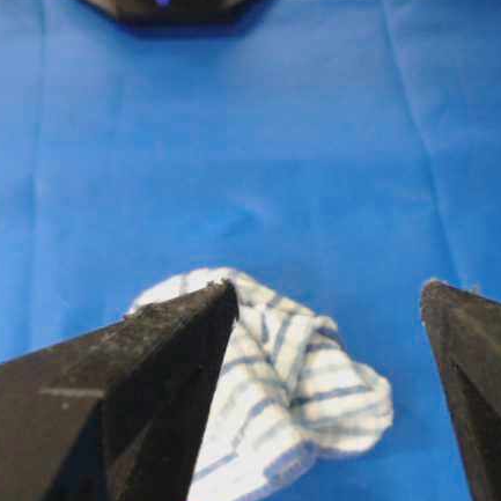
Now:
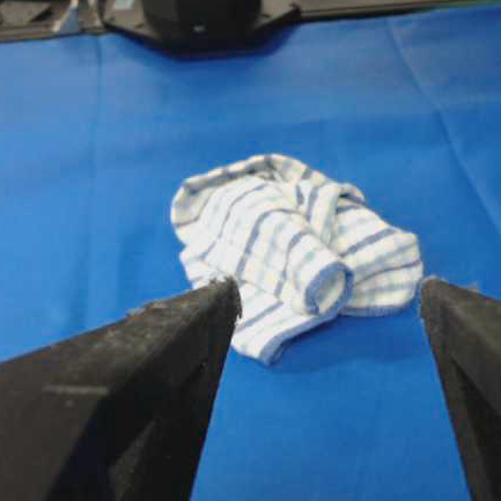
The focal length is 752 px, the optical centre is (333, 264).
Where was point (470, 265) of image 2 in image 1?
hidden
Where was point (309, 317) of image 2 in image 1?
[266, 484]
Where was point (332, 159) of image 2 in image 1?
[305, 215]
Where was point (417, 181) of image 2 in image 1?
[396, 257]
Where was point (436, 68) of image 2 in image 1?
[431, 81]
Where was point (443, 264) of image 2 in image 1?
[415, 386]
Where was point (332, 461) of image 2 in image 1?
out of view
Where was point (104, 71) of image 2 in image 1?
[48, 50]
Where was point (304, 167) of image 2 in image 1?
[272, 291]
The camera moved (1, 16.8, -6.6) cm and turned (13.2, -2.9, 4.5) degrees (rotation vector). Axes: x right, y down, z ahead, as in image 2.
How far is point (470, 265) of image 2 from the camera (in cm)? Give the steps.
Match in image 1: hidden, so can't triangulate
Depth ≈ 48.2 cm
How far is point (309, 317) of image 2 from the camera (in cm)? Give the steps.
Match in image 1: (266, 484)
Lens distortion: small
Without the rotation = (266, 484) rotated by (-13.2, 2.9, -4.5) degrees = (326, 692)
Shift in y = 692 − 317 = 375 px
Pixels from centre = 692 − 264 = 428 px
Depth = (focal length × move down − pixels from centre × move ahead) ÷ shift = (752 × 16.8 − 428 × (-6.6)) ÷ 375 = (12633.6 − (-2824.8)) ÷ 375 = 15458.4 ÷ 375 = 41.2 cm
